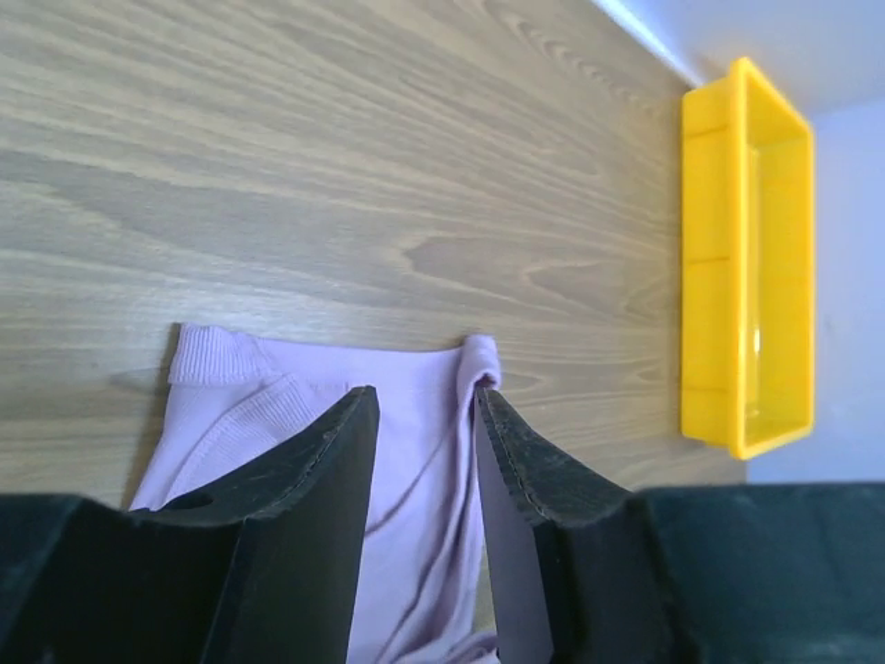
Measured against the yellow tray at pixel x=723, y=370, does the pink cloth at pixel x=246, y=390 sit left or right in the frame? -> Left
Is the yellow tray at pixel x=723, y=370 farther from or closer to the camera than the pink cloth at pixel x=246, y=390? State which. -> Farther
